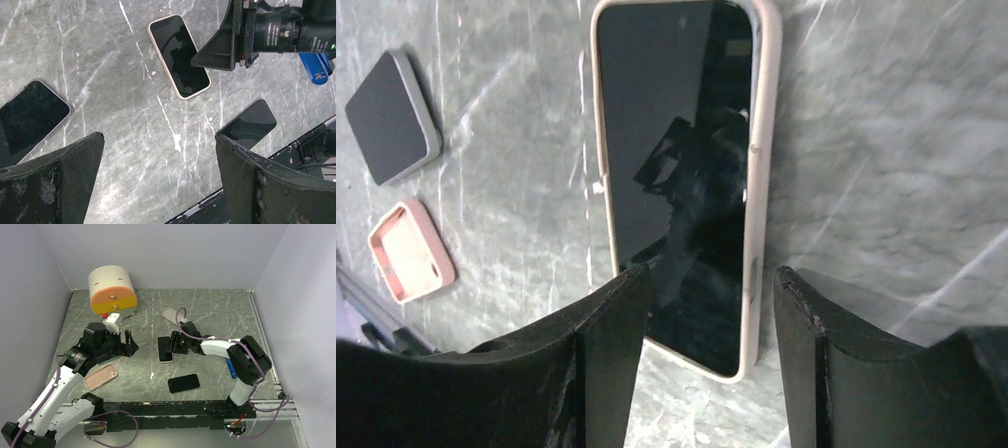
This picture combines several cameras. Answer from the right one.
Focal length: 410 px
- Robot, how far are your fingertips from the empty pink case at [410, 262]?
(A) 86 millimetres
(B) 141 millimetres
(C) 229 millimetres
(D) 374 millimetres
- D
